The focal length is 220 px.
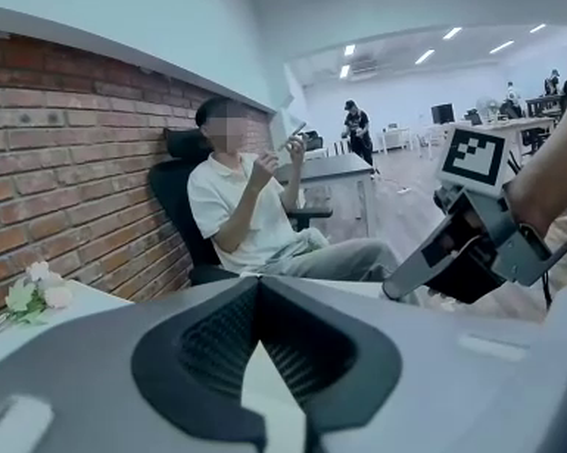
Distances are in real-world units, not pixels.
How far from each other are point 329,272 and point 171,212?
619 mm

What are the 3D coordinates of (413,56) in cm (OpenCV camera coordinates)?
(347.4, -405.5, 421.1)

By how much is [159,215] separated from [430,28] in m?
3.671

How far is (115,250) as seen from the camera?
0.640 m

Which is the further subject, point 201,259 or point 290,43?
point 290,43

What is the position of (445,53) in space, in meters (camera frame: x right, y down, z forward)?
(4.392, -4.100, 3.995)

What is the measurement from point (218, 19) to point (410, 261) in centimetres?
184.3

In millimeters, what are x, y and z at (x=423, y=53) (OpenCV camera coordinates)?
(3772, -4126, 4132)

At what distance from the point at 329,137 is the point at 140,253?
5.523 meters

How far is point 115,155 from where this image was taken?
0.623m

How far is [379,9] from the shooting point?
1877 millimetres

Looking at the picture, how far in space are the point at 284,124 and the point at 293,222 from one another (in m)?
2.045

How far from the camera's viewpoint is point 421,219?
7.831 feet

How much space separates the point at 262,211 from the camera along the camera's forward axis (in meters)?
0.899

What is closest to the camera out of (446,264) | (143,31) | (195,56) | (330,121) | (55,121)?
(446,264)

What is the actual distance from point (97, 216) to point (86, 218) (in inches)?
1.65

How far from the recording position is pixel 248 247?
0.846 metres

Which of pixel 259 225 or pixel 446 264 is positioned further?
pixel 259 225

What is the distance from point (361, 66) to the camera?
4.610m

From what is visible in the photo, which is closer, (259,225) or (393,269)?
(393,269)

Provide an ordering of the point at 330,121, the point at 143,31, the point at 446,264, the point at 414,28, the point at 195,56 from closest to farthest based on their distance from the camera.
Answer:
the point at 446,264 → the point at 143,31 → the point at 195,56 → the point at 414,28 → the point at 330,121

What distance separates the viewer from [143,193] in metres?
0.759

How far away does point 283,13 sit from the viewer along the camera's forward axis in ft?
6.749
